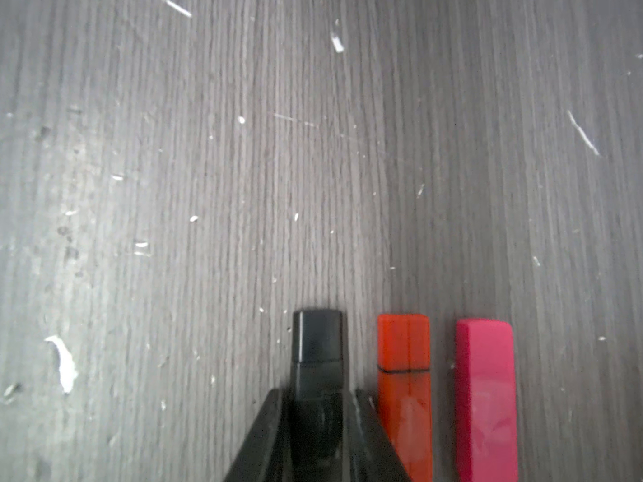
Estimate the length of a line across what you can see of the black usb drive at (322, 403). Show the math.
True span ≈ 1.6 cm
Edges: (291, 403), (342, 404)
Apparent span = √((342 − 291)² + (404 − 403)²) = 51 px
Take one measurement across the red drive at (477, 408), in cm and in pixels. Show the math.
True span ≈ 2.0 cm
Edges: (455, 409), (515, 408)
Apparent span = √((515 − 455)² + (409 − 408)²) = 60 px
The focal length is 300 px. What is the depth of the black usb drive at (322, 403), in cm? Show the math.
Depth = focal length × true span ÷ apparent span = 300 × 1.6 ÷ 51 = 9.4 cm
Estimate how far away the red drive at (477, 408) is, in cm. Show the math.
Depth = focal length × true span ÷ apparent span = 300 × 2.0 ÷ 60 = 10.0 cm
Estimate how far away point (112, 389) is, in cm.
9.0
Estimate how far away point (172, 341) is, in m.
0.094
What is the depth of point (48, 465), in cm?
8.5
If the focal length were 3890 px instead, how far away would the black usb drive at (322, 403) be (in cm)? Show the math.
Depth = focal length × true span ÷ apparent span = 3890 × 1.6 ÷ 51 = 122.0 cm
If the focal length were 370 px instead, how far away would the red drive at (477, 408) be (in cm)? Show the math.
Depth = focal length × true span ÷ apparent span = 370 × 2.0 ÷ 60 = 12.3 cm
